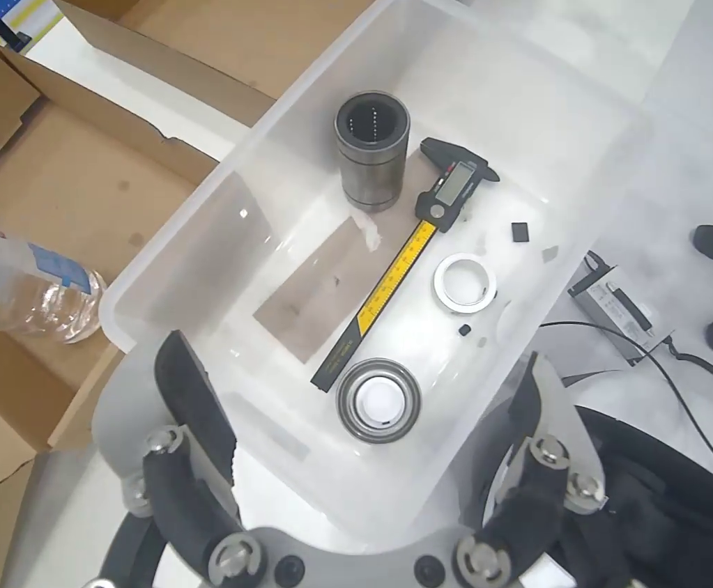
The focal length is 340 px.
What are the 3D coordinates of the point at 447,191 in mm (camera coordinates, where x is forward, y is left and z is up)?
(281, -74, 83)

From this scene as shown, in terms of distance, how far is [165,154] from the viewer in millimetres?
285

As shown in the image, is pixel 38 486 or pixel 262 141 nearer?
pixel 262 141

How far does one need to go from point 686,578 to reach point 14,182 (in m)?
1.115

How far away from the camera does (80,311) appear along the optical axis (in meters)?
0.244

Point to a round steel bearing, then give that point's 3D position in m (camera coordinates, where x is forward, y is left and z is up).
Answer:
[377, 399], at (0.243, -0.016, -0.079)

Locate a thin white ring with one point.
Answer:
(465,282)

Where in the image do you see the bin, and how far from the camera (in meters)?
(519, 51), 0.223 meters

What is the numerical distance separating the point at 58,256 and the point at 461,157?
32.1 centimetres

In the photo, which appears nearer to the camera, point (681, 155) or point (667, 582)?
point (667, 582)

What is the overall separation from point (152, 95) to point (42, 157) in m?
0.124

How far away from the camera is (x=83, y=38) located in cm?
37.2

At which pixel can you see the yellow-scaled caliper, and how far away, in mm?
(408,260), 274 mm

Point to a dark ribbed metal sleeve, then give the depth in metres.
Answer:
[372, 152], 0.228 metres

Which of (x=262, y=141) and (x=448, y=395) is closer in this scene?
(x=262, y=141)

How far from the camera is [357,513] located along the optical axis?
0.494 ft

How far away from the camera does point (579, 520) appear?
7.0 cm

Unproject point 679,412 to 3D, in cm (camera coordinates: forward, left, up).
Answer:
(57.2, -61.6, -22.0)

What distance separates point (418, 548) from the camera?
5.6 cm

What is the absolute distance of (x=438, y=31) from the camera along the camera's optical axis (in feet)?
0.808

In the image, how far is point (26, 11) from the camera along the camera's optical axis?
5.193 ft

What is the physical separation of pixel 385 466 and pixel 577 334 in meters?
0.964
